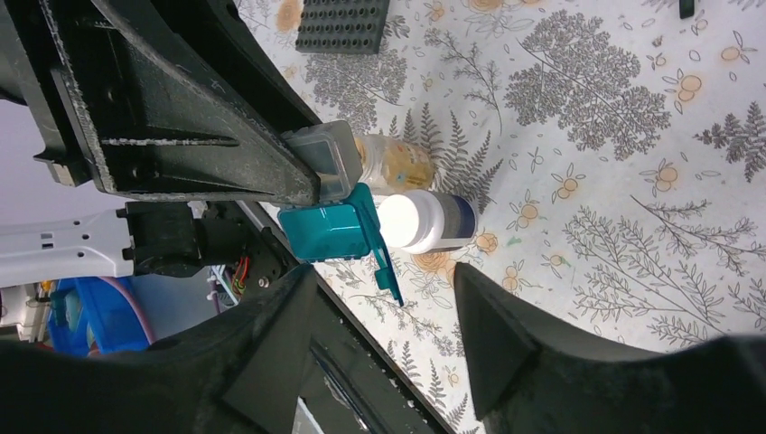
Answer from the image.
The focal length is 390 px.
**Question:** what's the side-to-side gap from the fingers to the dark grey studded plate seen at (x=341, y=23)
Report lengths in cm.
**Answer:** Left: 5.0cm

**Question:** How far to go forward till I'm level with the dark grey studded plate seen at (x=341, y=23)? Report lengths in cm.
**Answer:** Around 36.7cm

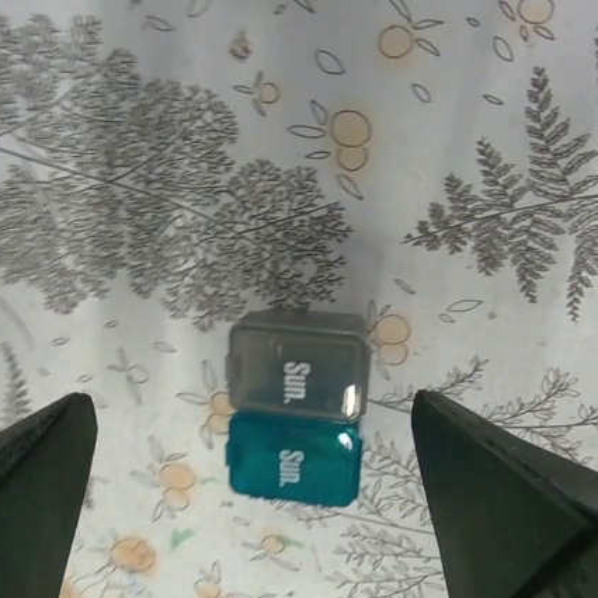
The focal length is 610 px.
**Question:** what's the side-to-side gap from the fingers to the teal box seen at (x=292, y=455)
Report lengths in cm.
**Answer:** Right: 1.1cm

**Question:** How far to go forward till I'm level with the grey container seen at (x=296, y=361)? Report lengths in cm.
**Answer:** Around 2.1cm

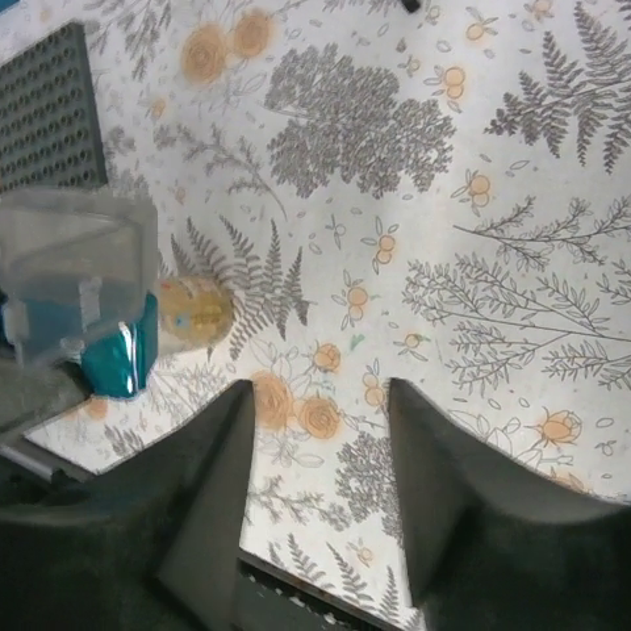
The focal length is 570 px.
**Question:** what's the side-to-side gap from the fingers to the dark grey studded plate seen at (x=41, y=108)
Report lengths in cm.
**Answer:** Left: 23.0cm

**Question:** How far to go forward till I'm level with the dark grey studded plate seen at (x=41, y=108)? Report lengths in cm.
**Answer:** Around 34.8cm

